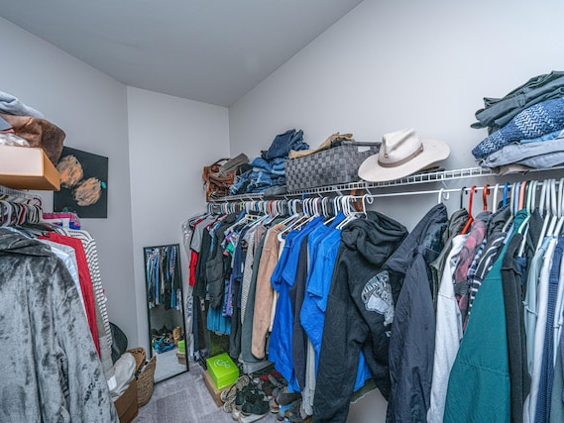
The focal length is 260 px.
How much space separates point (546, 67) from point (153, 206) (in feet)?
8.37

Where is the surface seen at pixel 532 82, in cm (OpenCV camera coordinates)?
(75, -39, 82)

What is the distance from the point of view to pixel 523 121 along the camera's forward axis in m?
0.76

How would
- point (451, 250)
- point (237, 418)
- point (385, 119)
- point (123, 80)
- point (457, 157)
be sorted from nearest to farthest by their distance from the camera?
point (451, 250)
point (457, 157)
point (385, 119)
point (237, 418)
point (123, 80)

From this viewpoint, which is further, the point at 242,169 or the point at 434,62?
the point at 242,169

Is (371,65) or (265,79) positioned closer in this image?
(371,65)

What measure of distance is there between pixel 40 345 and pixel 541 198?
1.51 metres

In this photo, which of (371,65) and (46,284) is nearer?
(46,284)

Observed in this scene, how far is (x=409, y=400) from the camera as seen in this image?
81 centimetres

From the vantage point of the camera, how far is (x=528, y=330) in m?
0.67

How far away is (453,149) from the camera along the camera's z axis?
1.15m

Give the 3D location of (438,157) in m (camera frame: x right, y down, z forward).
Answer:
(0.61, -0.21, 1.03)

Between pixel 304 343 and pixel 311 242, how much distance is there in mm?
454

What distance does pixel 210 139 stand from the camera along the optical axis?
2.67 metres

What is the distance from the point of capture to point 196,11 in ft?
4.62

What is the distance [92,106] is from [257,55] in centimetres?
129

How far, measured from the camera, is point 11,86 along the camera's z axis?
1346 mm

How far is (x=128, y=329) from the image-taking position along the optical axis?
2.09m

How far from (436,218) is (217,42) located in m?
1.69

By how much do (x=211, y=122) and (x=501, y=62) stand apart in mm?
2338

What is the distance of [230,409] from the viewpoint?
1.79 m

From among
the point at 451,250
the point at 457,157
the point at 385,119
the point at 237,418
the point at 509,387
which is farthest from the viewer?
the point at 237,418

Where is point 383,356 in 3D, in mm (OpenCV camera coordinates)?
(399, 577, 1042)
